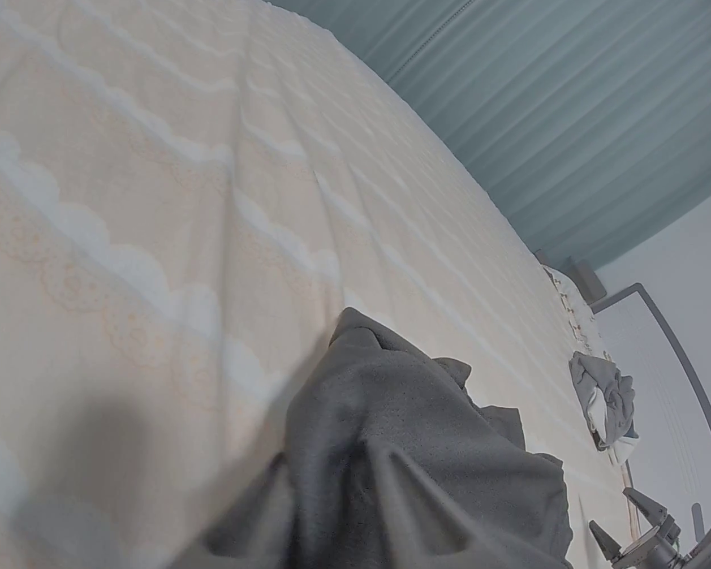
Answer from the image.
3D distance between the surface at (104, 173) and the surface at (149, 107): 0.062 meters.
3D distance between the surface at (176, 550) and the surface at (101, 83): 0.211 meters.
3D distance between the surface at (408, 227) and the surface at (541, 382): 0.310 meters.
